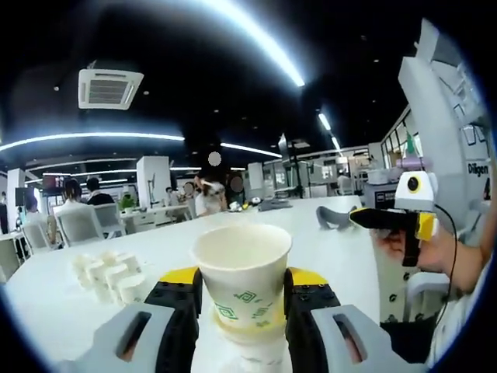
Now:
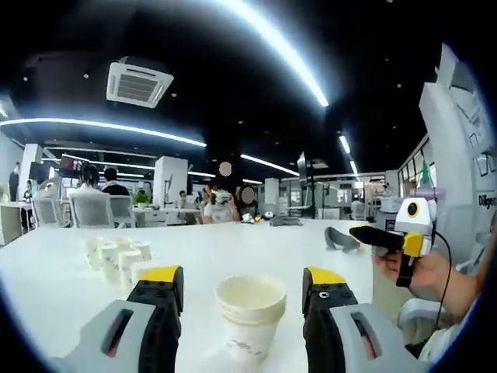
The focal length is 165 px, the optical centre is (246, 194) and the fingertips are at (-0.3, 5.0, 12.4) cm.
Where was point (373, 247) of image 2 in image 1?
[375, 230]
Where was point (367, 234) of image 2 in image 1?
[369, 216]
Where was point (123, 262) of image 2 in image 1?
[110, 280]
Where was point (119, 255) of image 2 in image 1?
[106, 272]
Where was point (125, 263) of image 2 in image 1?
[112, 280]
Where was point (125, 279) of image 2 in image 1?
[116, 297]
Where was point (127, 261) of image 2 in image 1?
[114, 279]
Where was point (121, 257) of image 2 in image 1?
[108, 275]
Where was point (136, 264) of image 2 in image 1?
[123, 281]
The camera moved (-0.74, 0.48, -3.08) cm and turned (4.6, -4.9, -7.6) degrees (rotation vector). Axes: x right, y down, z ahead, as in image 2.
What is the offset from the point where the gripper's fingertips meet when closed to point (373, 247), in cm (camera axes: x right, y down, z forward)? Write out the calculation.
In image 1: (375, 230)
Lens distortion: too large to triangulate
Depth ≈ 18.8 cm
Right of the camera ≈ 19.6 cm
Down from the camera ≈ 8.2 cm
Offset = (right, down, depth) - fingertips = (19.6, 8.2, 18.8) - (-0.3, 5.0, 12.4) = (19.9, 3.2, 6.4) cm
Between the fingers? no
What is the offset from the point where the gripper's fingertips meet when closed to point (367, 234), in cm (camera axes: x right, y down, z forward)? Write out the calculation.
In image 1: (369, 216)
Lens distortion: too large to triangulate
Depth ≈ 17.9 cm
Right of the camera ≈ 17.0 cm
Down from the camera ≈ 5.5 cm
Offset = (right, down, depth) - fingertips = (17.0, 5.5, 17.9) - (-0.3, 5.0, 12.4) = (17.3, 0.5, 5.5) cm
Between the fingers? no
